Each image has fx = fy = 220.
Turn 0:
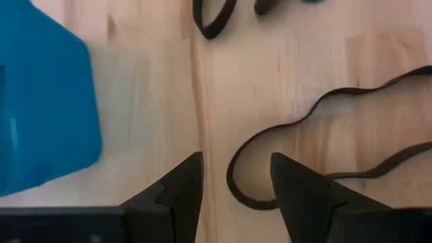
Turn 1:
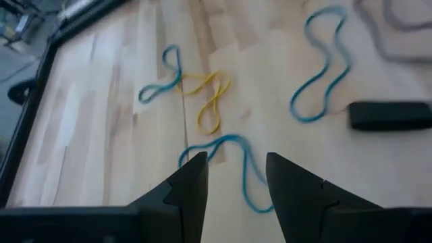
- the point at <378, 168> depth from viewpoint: 17 cm
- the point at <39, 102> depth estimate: 47 cm
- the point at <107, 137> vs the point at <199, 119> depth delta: 6 cm
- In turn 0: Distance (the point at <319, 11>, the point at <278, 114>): 7 cm
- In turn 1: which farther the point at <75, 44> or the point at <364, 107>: the point at <75, 44>
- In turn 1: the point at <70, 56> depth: 50 cm
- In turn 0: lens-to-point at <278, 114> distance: 15 cm
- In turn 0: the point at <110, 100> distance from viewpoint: 18 cm
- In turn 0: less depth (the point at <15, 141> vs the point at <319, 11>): the point at <15, 141>
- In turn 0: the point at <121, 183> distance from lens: 17 cm
